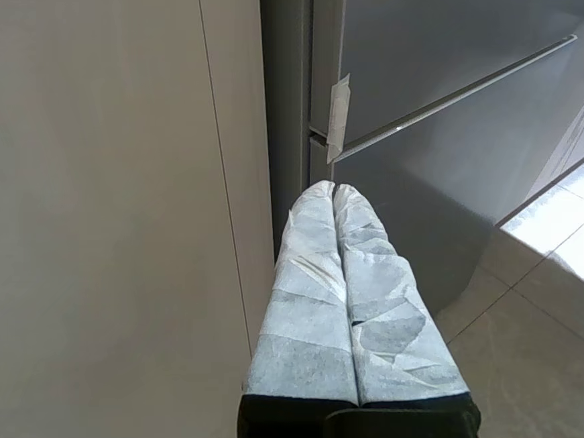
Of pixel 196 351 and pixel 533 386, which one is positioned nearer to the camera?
pixel 196 351

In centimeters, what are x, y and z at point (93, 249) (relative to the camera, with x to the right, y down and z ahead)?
(-20.6, 3.2, 45.2)

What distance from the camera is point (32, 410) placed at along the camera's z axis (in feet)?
1.729

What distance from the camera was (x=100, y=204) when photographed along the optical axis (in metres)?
0.428

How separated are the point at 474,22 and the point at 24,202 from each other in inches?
21.43

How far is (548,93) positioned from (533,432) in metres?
0.807

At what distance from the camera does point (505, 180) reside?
89.9 cm

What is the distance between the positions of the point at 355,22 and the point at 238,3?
0.117 metres

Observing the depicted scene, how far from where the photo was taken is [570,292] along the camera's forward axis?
4.413ft

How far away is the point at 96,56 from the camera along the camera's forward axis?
0.350 metres

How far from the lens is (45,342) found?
18.87 inches

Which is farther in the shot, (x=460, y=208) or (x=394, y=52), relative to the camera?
(x=460, y=208)

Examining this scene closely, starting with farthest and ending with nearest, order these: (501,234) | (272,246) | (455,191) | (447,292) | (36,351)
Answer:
1. (501,234)
2. (447,292)
3. (455,191)
4. (272,246)
5. (36,351)

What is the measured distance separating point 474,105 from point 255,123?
355 mm

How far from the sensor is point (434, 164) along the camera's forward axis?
0.662m

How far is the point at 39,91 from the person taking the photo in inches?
13.33

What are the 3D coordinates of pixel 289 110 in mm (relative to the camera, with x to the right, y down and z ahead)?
(-2, -128, 516)

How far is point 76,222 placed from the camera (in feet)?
1.385

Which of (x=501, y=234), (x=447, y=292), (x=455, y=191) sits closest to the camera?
(x=455, y=191)

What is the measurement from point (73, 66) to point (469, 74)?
1.668ft

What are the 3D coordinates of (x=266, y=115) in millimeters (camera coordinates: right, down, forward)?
(-32, -128, 543)

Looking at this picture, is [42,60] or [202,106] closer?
[42,60]

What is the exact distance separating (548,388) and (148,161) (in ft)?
3.896
